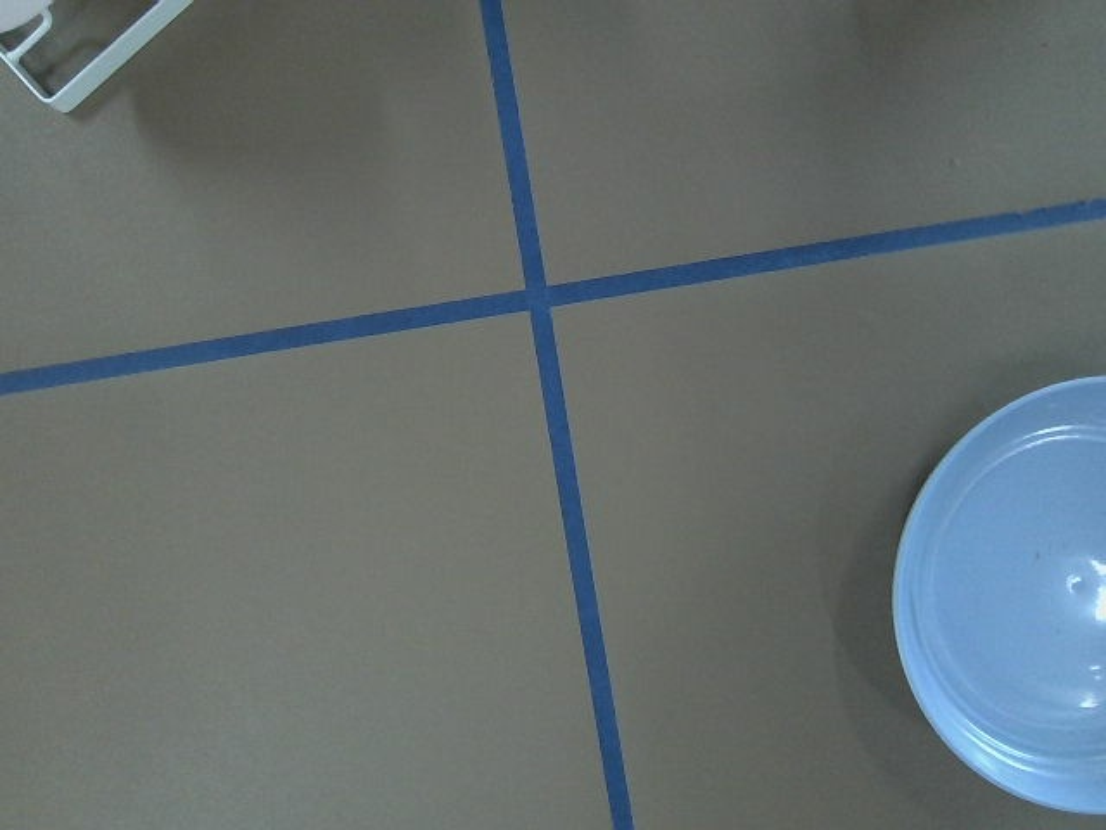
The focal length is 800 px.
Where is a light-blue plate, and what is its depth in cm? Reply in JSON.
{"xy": [1020, 597], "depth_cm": 38.8}
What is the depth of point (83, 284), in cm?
38.0
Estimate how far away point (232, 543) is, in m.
0.385
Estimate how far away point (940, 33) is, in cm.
38.2
